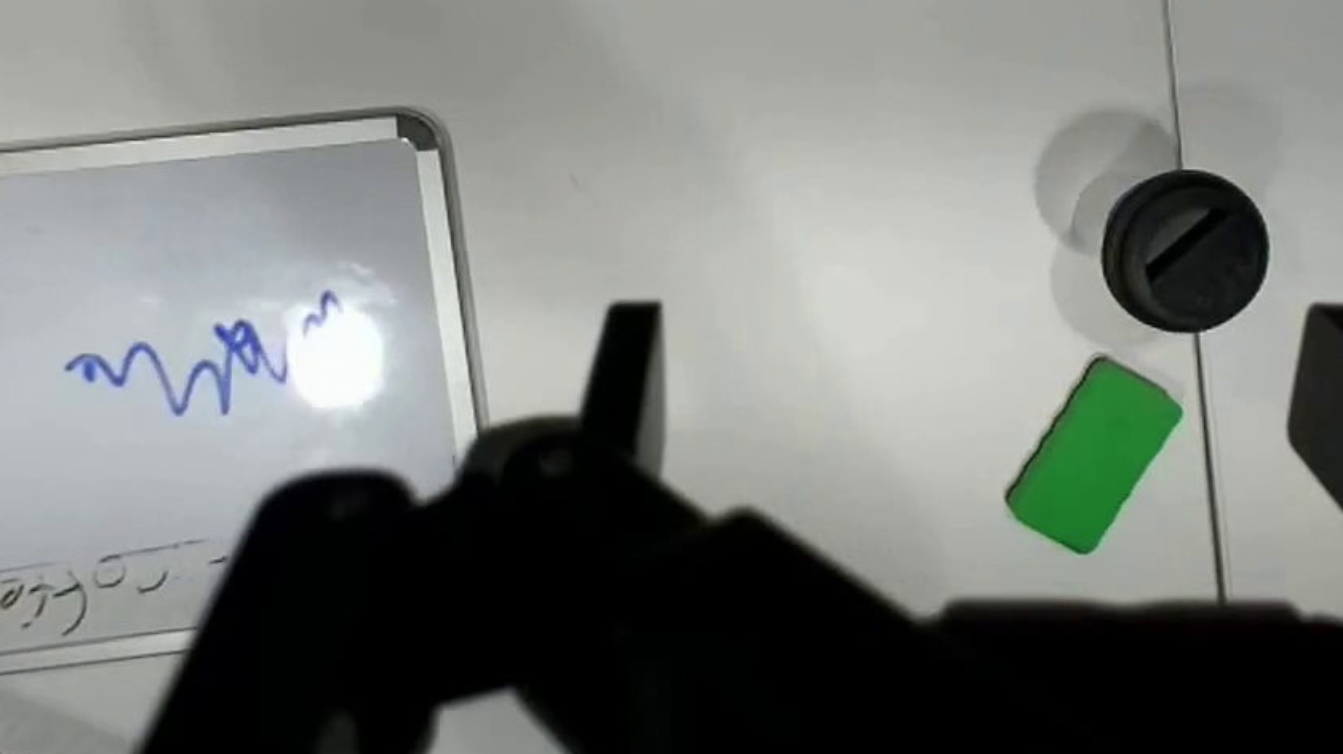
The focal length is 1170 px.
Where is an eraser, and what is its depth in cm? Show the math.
Location: (1097, 456)
Edge pixels: (1043, 534), (1144, 377)
Size in the image = sqrt((1144 - 1043)^2 + (534 - 377)^2) = 187 px
Real size: about 10.5 cm
Distance from the camera = focal length * real size / size in the image = 1170 * 10.5 / 187 = 65.7 cm
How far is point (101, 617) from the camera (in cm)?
64.1
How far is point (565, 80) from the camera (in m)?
0.614
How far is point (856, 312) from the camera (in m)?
0.654
